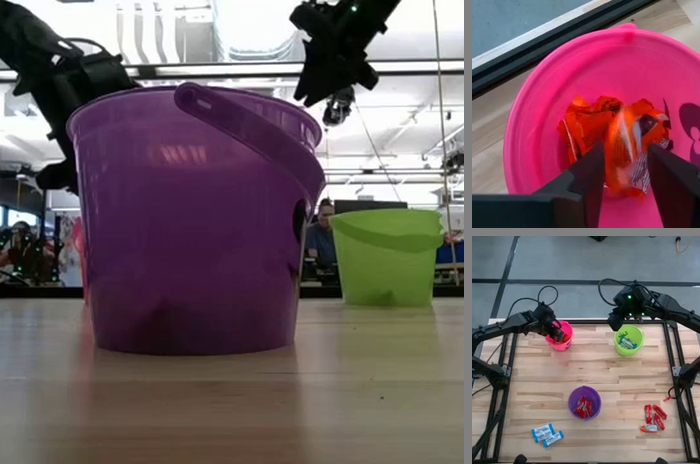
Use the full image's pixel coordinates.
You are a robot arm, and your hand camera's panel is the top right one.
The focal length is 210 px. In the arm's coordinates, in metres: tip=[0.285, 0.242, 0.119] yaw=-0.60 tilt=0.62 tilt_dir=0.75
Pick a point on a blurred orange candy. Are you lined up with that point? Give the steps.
Blurred orange candy: pixel (622, 158)
Spot straight below the gripper: (614, 156)
Offset right in the image ≈ 0.005 m
Offset up in the image ≈ -0.002 m
Image right, in the arm's axes = (cos(yaw), sin(yaw)) = (cos(-0.60), sin(-0.60)) = (0.825, -0.565)
Image up, in the arm's axes = (-sin(yaw), cos(yaw)) = (0.565, 0.825)
Move = offset right × image right + offset up × image up = 0.005 × (0.825, -0.565) + (-0.002) × (0.565, 0.825) = (0.003, -0.004) m
Goal = tip + move = (0.285, 0.242) + (0.003, -0.004) = (0.288, 0.238) m
Distance to move = √(0.003² + (-0.004)²) = 0.005 m
Lined up (within 0.02 m)? 0.005 < 0.02, so yes
